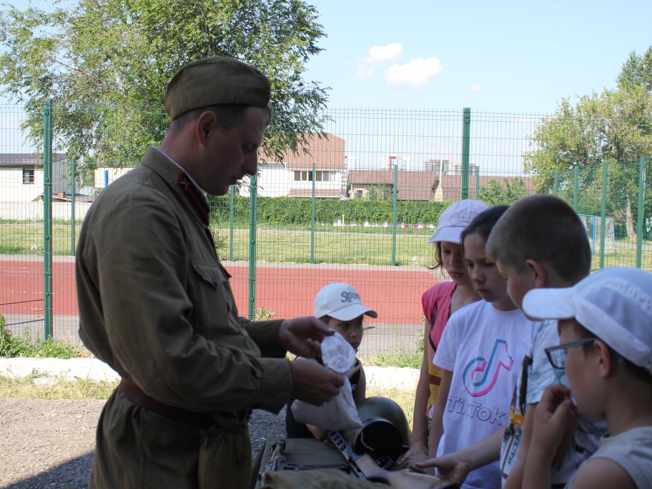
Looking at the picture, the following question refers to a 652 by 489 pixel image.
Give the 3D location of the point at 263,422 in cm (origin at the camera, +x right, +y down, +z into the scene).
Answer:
(-54, 152, 556)

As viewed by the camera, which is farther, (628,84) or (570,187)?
(628,84)

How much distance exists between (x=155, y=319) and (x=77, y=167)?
466 inches

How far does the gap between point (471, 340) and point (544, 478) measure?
35.3 inches

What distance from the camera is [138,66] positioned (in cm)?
2166

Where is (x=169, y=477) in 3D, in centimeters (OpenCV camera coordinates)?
(-47, 69, 194)

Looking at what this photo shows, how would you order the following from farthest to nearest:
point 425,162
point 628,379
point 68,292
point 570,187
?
1. point 68,292
2. point 570,187
3. point 425,162
4. point 628,379

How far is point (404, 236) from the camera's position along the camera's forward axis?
14.6 m

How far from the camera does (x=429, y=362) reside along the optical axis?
3366mm

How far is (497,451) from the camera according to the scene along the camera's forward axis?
2.25 meters

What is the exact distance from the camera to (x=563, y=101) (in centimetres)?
4553

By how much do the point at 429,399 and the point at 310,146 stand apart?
9047 mm

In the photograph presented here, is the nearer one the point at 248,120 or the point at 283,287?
the point at 248,120

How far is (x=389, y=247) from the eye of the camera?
583 inches

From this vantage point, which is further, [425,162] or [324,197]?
[324,197]

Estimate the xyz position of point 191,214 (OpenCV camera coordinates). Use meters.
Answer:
(-0.43, -0.09, 2.06)

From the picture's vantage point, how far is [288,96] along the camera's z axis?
1991 centimetres

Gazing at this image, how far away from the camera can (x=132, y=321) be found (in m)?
1.74

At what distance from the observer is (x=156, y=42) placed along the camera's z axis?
66.3 feet

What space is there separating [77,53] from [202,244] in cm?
2954

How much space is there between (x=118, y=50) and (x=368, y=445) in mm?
22347

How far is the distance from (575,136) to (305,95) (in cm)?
1438

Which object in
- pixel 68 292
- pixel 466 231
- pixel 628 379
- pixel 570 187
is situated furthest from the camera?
pixel 68 292
